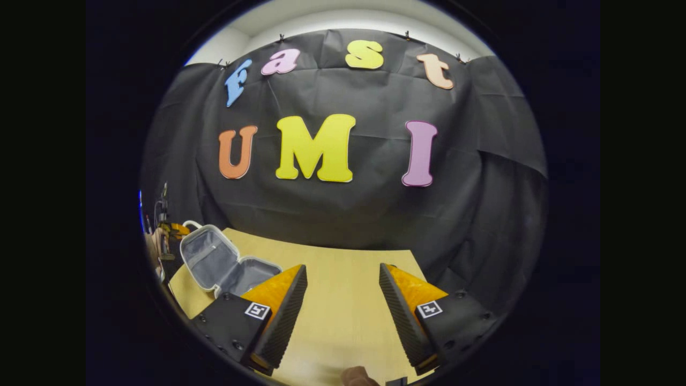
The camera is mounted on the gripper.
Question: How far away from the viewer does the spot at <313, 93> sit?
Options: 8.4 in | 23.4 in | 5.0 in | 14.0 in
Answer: 23.4 in

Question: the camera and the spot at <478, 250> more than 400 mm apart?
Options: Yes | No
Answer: Yes

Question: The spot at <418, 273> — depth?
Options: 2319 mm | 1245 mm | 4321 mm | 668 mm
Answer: 668 mm

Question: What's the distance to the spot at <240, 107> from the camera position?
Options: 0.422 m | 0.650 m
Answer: 0.650 m

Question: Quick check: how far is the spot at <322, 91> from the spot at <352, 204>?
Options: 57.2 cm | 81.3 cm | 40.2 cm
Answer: 57.2 cm

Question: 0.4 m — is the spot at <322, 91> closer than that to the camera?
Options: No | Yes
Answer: No

